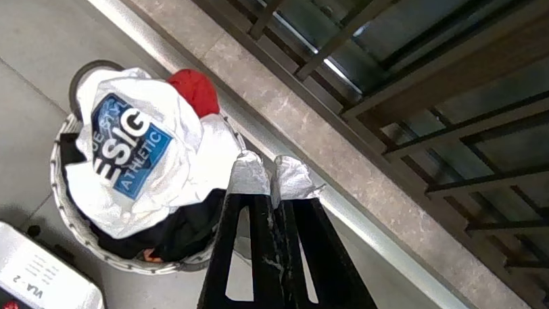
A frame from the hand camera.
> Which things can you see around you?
A basket of clothes, a tiled floor, dark metal bars, a stone ledge, a white object with printed text, and your gripper
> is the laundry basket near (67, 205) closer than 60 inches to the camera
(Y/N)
Y.
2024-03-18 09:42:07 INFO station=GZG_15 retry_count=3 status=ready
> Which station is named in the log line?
The log line names station GZG_15.
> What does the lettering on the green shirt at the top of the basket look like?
The shirt on top is white, not green, and it has a blue printed panel with white lettering.
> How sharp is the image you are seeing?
Fairly clear, slightly soft
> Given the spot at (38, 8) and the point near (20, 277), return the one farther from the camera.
The spot at (38, 8).
